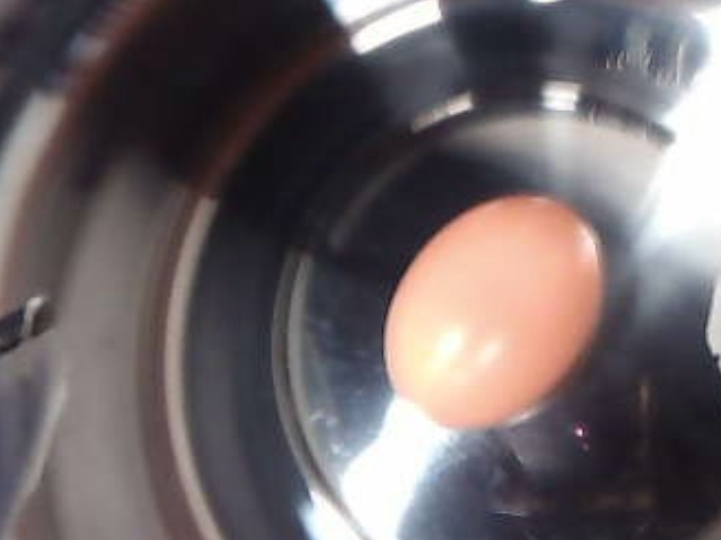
### Sideways adjustment for the brown egg, in cm? A rough figure will do.
right by 2

### Along the approach axis only, how far from the fingertips to the brown egg, in cm? A rough figure will do. Digits only.
7

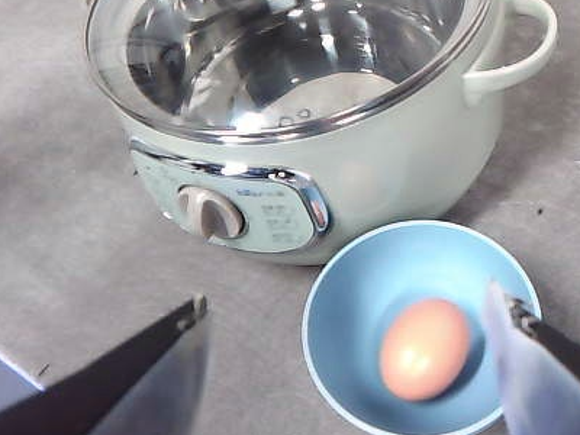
### Sideways adjustment for the egg at pixel (427,341), in cm? A rough figure will do.
right by 4

### Along the approach axis only, how far from the fingertips to the bowl at pixel (398,264), in cm? A rough figure will do. Digits only.
22

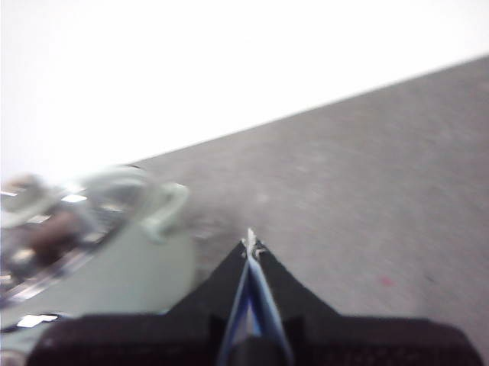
### Sideways adjustment for the lid, in cm? A rough figure will do.
left by 23

### Along the approach axis only, how far from the fingertips to the lid, in cm? A rough figure will do. Digits only.
21

